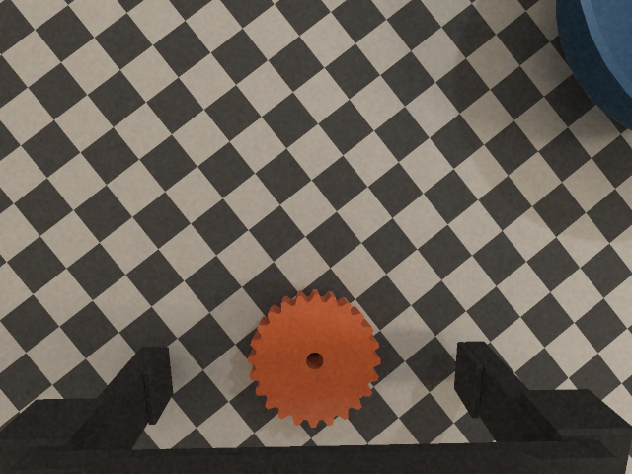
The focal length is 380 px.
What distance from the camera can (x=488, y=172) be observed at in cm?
14.7

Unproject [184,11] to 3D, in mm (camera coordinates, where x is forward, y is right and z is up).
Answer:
(143, -49, 84)

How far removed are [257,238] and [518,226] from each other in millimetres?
101

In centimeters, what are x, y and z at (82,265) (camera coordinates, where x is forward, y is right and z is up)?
(14.1, -8.6, -1.0)

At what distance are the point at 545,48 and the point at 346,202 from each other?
0.098 m

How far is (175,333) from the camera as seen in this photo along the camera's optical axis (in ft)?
0.466

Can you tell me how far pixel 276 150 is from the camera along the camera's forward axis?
144 millimetres

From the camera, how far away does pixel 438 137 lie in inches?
5.77

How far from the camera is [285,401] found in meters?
0.130

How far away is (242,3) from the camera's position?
5.66 inches

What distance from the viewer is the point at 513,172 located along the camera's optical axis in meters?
0.148

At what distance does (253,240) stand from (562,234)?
0.392ft

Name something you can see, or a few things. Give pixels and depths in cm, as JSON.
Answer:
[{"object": "gear", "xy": [316, 375], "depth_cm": 13.0}]

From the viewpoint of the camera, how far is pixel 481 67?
147 mm

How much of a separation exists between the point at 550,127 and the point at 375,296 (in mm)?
94
